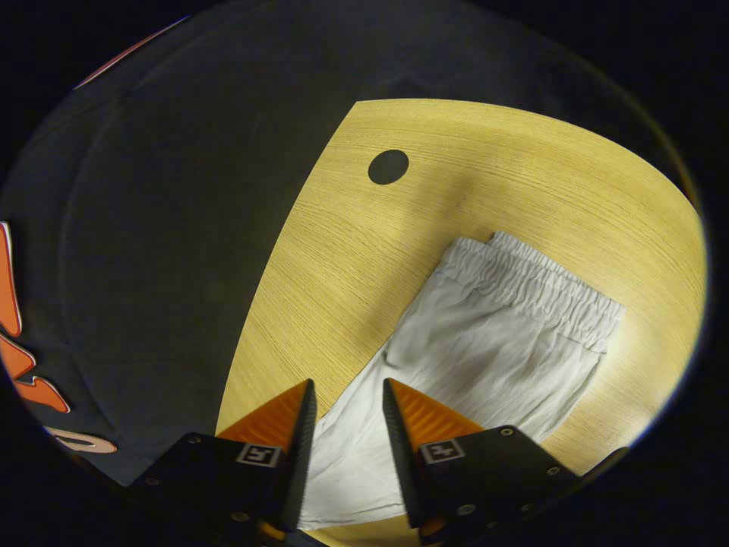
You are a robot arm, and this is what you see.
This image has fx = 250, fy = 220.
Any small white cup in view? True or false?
False.

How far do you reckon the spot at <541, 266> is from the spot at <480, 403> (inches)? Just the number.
5.2

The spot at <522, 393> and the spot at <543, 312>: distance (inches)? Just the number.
2.9

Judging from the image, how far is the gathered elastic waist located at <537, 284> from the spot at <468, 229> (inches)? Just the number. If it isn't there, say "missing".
3.3

